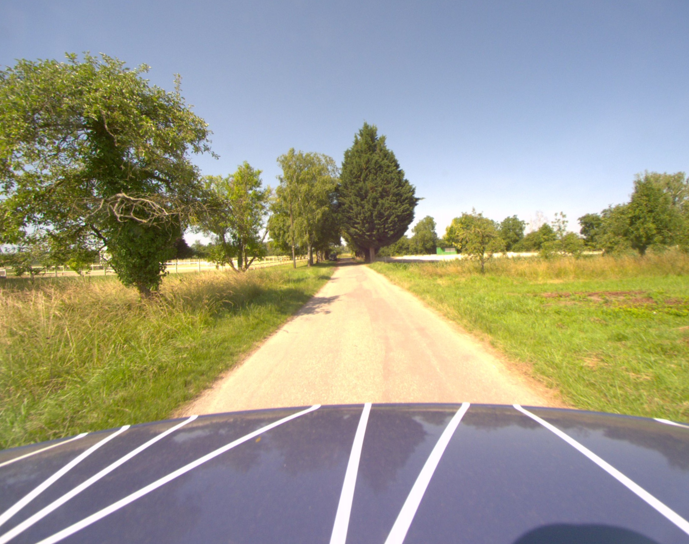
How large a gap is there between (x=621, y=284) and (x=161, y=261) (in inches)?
706

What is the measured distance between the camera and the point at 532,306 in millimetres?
7309

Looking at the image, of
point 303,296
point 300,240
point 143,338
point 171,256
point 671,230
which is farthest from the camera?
point 300,240

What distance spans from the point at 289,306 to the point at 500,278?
10812 millimetres

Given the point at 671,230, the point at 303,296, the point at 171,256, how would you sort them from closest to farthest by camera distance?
the point at 171,256 → the point at 303,296 → the point at 671,230

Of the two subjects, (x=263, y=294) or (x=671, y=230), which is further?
(x=671, y=230)

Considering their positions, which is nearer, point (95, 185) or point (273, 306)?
point (95, 185)

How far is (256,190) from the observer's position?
50.8ft

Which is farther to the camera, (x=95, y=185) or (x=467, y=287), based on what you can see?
(x=467, y=287)

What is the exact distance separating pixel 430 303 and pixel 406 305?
2.70 ft

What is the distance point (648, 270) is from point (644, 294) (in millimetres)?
6807

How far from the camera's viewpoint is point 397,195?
35.5 m

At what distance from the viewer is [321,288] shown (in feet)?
47.7

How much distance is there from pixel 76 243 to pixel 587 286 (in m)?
18.7

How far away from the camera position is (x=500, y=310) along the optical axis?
274 inches

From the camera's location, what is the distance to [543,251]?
15.8m

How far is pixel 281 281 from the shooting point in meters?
14.5

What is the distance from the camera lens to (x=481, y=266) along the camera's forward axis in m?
15.4

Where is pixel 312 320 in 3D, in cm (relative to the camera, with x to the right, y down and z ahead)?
(-77, 125, 772)

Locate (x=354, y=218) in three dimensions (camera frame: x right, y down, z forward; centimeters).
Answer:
(141, -662, 3534)

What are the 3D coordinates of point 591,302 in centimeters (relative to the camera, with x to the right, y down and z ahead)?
(706, 87, 771)

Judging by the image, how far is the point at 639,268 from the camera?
13.2m

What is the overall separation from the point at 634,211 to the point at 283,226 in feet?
109
